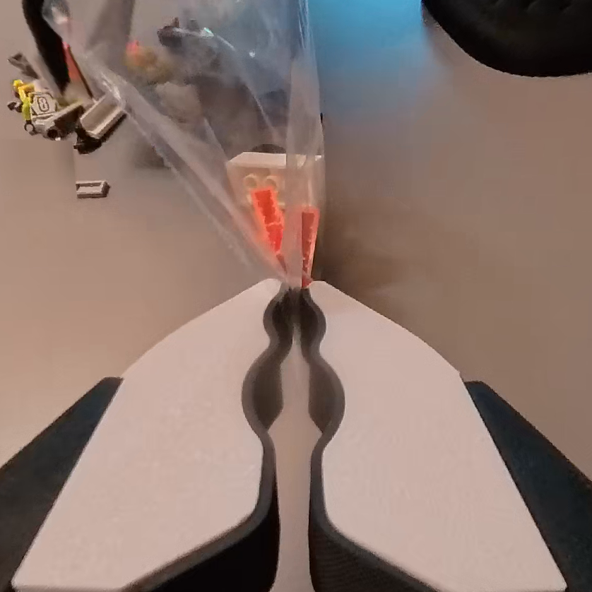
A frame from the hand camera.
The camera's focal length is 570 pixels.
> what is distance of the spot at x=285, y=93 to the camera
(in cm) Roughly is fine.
17
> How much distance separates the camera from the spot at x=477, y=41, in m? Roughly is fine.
0.29
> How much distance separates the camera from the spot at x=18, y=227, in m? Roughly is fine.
0.26
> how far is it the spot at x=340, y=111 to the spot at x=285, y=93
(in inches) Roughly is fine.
5
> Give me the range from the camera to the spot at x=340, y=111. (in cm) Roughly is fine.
28
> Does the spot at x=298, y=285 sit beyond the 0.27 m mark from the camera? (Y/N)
N
